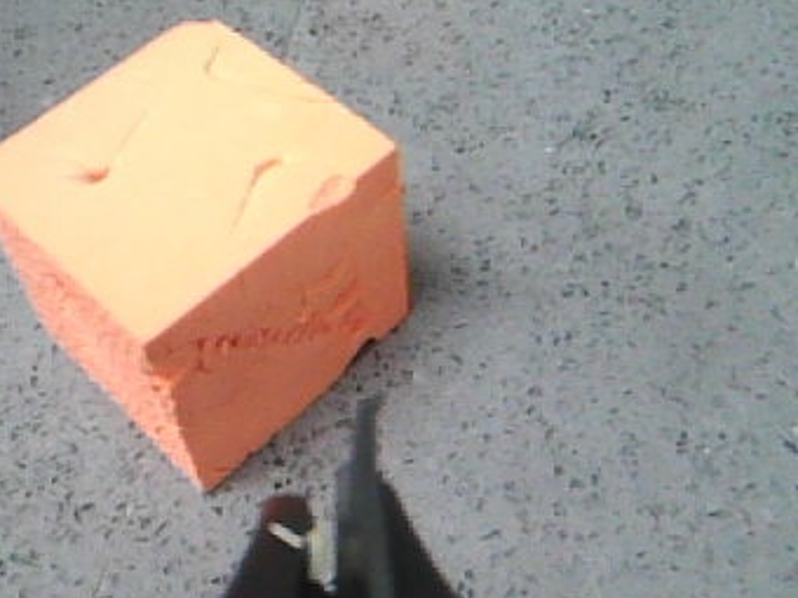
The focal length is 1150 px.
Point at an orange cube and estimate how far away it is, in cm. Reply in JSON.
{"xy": [195, 219], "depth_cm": 21.2}
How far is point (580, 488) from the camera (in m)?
0.24
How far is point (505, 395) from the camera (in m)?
0.25
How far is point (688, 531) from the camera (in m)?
0.23
